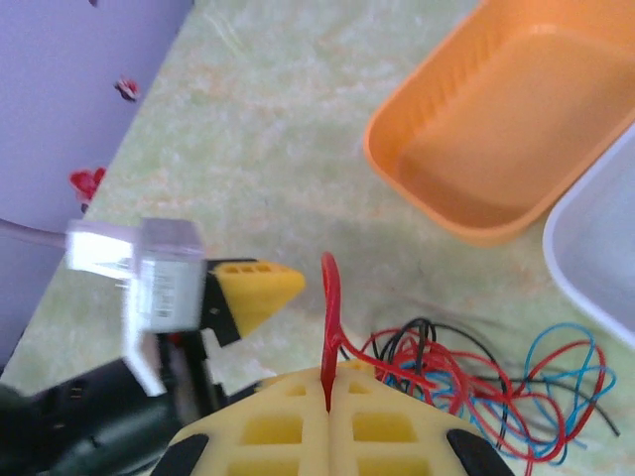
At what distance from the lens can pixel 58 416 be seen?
0.547ft

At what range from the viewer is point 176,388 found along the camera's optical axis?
18.0 centimetres

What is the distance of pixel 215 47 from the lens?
583mm

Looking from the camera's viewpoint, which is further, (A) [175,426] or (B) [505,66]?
(B) [505,66]

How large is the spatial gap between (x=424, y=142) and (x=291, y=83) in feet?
0.671

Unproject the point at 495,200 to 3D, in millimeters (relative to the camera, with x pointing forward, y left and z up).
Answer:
(340, -155, 34)

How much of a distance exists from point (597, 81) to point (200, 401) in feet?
1.324

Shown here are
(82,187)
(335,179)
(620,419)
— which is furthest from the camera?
(82,187)

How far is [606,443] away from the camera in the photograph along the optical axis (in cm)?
26.1

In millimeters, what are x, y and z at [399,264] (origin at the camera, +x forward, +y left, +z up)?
(360, -74, -24)

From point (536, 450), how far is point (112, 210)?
1.851 ft

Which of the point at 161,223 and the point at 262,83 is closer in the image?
the point at 161,223

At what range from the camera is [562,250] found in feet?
0.934

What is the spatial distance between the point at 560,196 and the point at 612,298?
0.092 meters

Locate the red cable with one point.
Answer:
(329, 297)

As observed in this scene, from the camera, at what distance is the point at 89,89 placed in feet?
2.001

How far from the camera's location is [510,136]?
35.4cm

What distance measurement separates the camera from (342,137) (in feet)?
1.421
